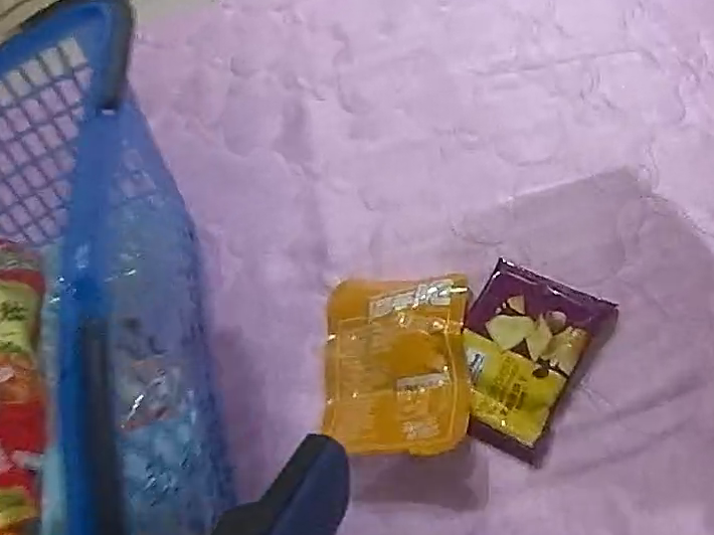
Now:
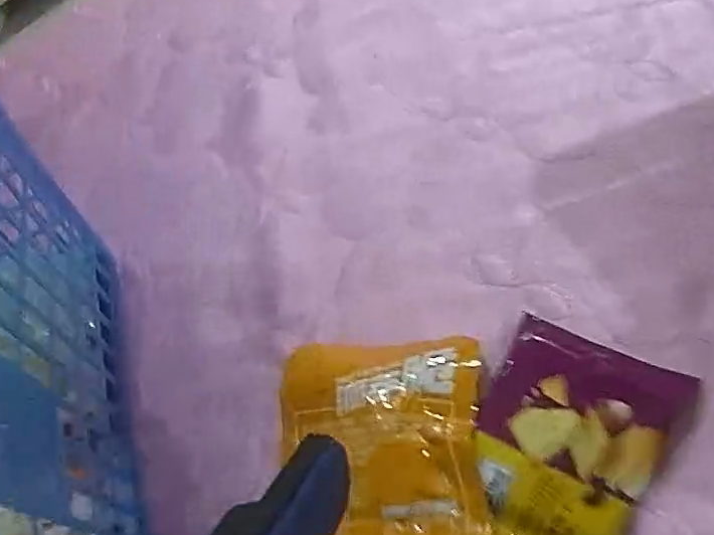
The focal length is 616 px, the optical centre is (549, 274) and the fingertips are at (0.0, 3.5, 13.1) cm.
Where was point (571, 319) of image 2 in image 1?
[531, 263]
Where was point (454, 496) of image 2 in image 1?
[447, 370]
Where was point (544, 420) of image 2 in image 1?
[509, 323]
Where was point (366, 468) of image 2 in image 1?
[389, 353]
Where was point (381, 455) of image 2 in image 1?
[399, 343]
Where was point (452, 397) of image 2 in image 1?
[448, 308]
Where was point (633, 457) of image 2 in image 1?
[567, 347]
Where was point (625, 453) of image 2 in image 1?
[562, 344]
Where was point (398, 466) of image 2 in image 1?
[411, 350]
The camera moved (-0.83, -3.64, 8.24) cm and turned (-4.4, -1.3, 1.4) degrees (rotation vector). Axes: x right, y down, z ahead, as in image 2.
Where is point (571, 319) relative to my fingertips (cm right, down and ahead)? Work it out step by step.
Same point in image 1: (531, 263)
Lens distortion: small
Without the rotation = (531, 263) rotated by (4.4, 1.3, -1.4) degrees = (544, 216)
Shift in y = 216 - 319 = -103 px
Pixels from centre = 216 - 274 = -58 px
Depth = (focal length × move down - pixels from centre × move ahead) / shift = (616 × (-3.64) - (-58) × 8.24) / (-103) = (-2242.24 - (-477.92)) / (-103) = -1764.32 / (-103) = 17.1 cm
Right of the camera = (x - centre x) × depth / focal length = (571 - 549) × 17.1 / 616 = 0.6 cm
Down from the camera = (y - centre y) × depth / focal length = (319 - 274) × 17.1 / 616 = 1.2 cm
Offset = (right, down, depth) - fingertips = (0.6, 1.2, 17.1) - (0.0, 3.5, 13.1) = (0.6, -2.3, 4.0) cm
Is that point where the fingertips would close? no
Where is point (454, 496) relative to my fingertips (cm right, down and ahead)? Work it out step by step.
Same point in image 1: (447, 370)
Lens distortion: small
Without the rotation = (447, 370) rotated by (4.4, 1.3, -1.4) degrees = (464, 324)
Shift in y = 324 - 496 = -172 px
Pixels from centre = 324 - 274 = 50 px
Depth = (focal length × move down - pixels from centre × move ahead) / shift = (616 × (-3.64) - 50 × 8.24) / (-172) = (-2242.24 - 412) / (-172) = -2654.24 / (-172) = 15.4 cm
Right of the camera ≈ -2.5 cm
Down from the camera ≈ 5.9 cm
Offset = (right, down, depth) - fingertips = (-2.5, 5.9, 15.4) - (0.0, 3.5, 13.1) = (-2.5, 2.4, 2.3) cm
Is that point where the fingertips would close? no
